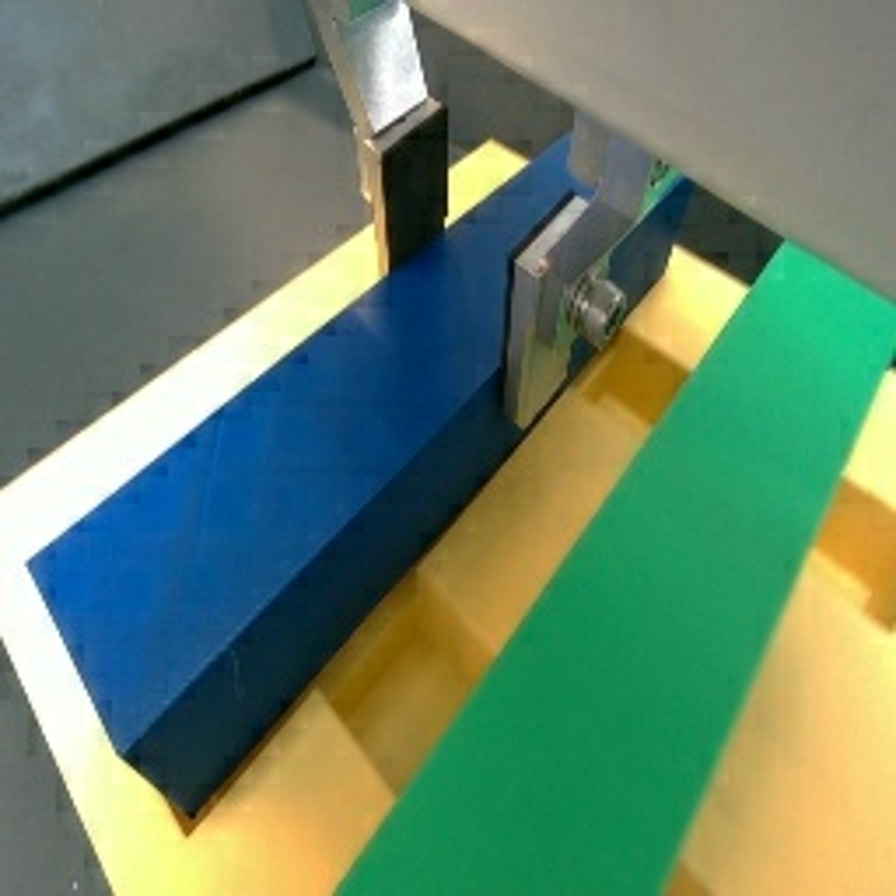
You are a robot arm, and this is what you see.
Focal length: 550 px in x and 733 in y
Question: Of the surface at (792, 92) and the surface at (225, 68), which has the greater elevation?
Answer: the surface at (792, 92)

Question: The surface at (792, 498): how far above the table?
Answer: 8.2 centimetres

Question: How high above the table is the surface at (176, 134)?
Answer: 0.0 centimetres

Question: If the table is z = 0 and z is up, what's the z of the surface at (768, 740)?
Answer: 5.4 centimetres

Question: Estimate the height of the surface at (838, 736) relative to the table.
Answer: 5.4 centimetres

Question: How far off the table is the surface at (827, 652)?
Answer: 5.4 centimetres

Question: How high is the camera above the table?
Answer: 17.6 centimetres

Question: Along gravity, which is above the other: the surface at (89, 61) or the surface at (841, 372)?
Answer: the surface at (841, 372)

